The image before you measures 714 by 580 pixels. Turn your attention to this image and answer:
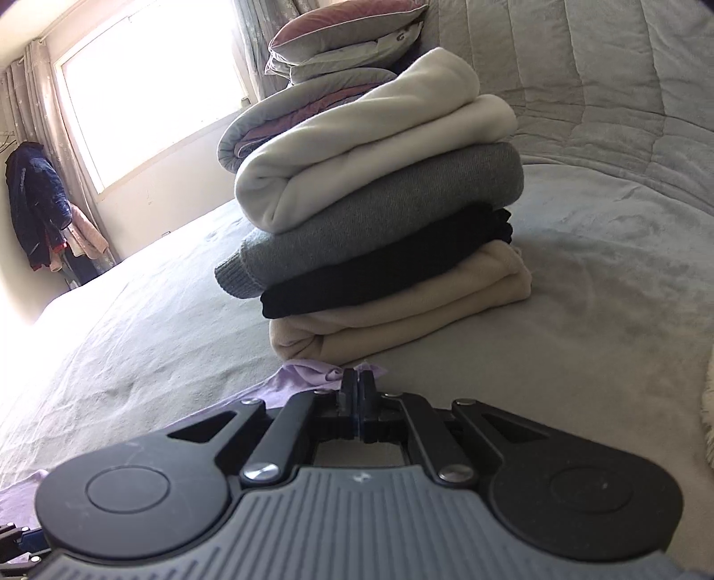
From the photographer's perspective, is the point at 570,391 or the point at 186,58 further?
the point at 186,58

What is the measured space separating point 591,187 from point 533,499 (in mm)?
362

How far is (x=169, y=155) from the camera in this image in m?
1.96

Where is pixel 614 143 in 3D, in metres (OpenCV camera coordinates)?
(0.301, -0.181, 0.273)

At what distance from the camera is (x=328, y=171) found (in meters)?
0.18

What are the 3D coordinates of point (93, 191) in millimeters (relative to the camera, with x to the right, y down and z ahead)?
(-2060, -820, 1869)

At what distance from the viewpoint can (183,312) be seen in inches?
17.03

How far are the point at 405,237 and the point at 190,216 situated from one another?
7.965 ft

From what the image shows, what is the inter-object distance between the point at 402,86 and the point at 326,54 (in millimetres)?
695

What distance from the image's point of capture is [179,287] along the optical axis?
1.784 feet

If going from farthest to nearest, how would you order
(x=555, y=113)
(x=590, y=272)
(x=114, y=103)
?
(x=114, y=103) → (x=555, y=113) → (x=590, y=272)

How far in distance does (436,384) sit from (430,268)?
2.80 inches

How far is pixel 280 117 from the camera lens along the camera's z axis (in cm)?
71.6

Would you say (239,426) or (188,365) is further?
(188,365)

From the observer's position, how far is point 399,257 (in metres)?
0.20

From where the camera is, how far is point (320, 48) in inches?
25.77

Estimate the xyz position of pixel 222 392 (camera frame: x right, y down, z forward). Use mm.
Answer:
(-114, 81, 255)

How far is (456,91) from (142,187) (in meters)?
2.57

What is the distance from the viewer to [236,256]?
200 mm

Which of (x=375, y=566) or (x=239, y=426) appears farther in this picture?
(x=239, y=426)

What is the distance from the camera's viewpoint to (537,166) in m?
0.37

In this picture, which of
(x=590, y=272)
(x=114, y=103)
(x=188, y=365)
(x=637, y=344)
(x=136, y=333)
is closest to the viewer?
(x=637, y=344)

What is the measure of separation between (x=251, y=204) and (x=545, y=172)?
0.35 m
